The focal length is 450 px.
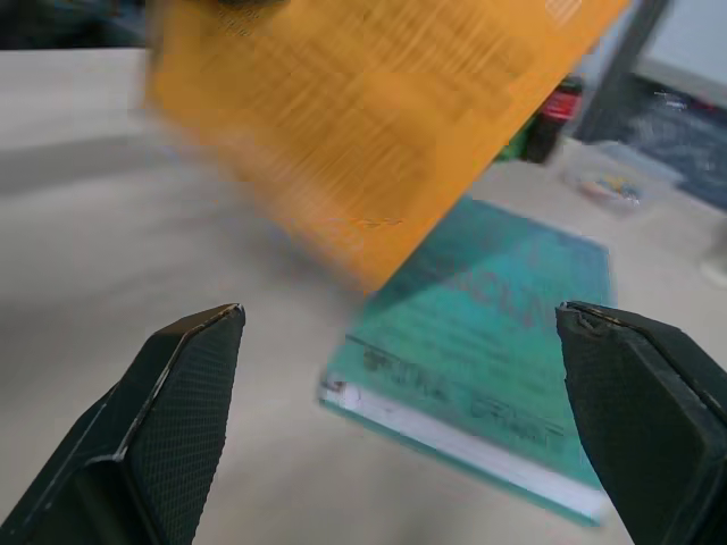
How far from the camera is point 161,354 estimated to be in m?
0.072

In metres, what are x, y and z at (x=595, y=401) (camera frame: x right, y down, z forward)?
(0.045, 0.025, 0.084)

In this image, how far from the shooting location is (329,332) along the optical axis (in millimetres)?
301

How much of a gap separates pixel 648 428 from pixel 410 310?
22.6 centimetres

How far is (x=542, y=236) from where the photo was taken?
0.395 metres

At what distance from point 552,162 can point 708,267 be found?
0.225 metres

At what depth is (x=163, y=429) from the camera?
64mm

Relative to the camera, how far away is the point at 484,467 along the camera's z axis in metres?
0.246

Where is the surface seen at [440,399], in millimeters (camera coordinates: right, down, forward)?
(45, 69, 243)

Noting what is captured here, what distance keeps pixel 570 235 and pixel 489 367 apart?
19.9 cm

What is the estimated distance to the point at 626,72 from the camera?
812 mm

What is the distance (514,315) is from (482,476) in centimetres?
11.4

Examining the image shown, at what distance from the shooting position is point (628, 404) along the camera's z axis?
7.3 cm

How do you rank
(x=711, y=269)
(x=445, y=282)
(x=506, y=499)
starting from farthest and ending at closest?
(x=711, y=269) → (x=445, y=282) → (x=506, y=499)

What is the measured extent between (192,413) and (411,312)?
0.745 feet

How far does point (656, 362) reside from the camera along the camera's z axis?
0.069 metres

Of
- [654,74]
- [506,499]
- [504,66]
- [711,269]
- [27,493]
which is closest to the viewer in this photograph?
[27,493]

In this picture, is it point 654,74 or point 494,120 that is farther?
point 654,74

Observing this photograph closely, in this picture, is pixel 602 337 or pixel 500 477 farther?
pixel 500 477

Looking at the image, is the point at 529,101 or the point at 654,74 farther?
the point at 654,74

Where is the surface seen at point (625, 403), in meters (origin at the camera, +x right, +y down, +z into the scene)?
(0.045, 0.022, 0.074)

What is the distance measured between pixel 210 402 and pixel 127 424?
0.88 inches

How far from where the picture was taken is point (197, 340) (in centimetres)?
7.8
